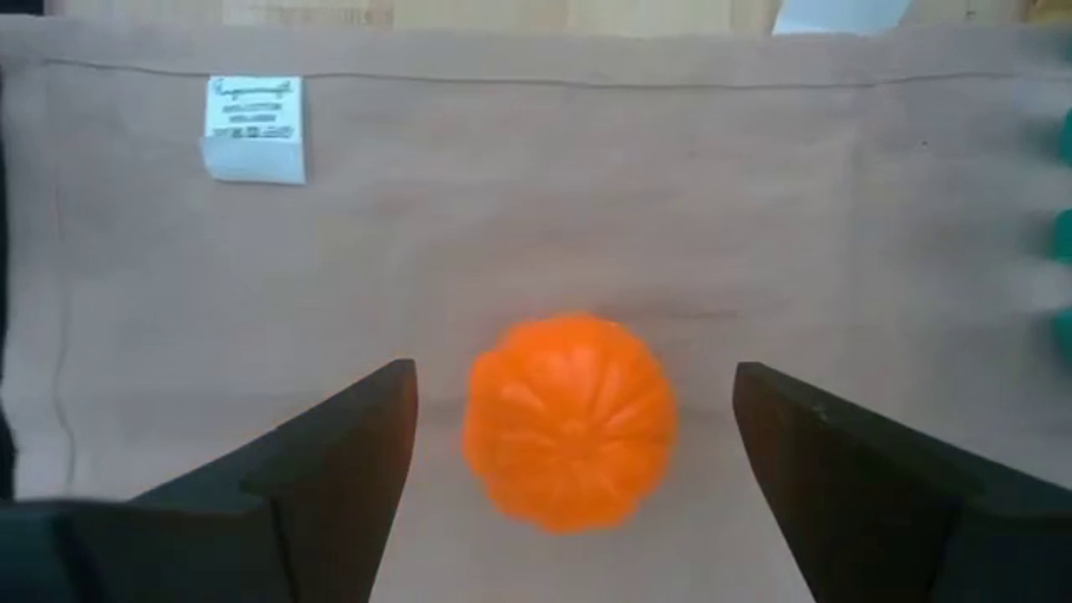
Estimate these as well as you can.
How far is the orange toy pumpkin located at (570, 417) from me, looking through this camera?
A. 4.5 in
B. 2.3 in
A.
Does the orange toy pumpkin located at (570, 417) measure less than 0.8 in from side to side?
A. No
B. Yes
A.
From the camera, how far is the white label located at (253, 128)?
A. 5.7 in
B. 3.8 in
A.
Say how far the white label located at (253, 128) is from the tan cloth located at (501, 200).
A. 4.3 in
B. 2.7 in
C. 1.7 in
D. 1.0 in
B.
